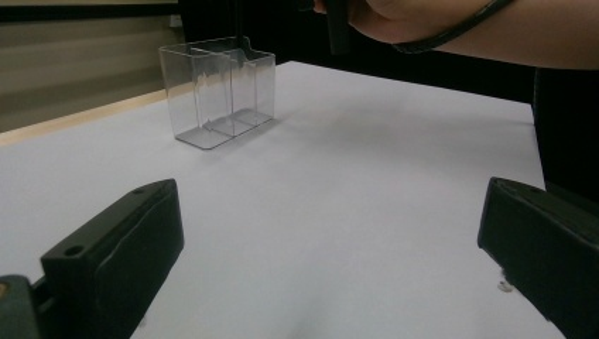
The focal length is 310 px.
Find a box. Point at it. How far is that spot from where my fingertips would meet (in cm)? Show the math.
Where the fingertips would meet: pixel (325, 190), depth: about 11.4 cm
Box: pixel (219, 88), depth: about 31.9 cm
Ahead = object depth - fingertip depth = 31.9 - 11.4 = 20.5 cm
Right of the fingertips: about -9.3 cm
Down from the fingertips: about -9.2 cm
Total distance = sqrt(ahead^2 + right^2 + down^2) = sqrt(20.5^2 + (-9.3)^2 + (-9.2)^2) = 24.3 cm
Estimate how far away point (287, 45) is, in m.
1.12
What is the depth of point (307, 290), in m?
0.19
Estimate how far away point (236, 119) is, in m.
0.36
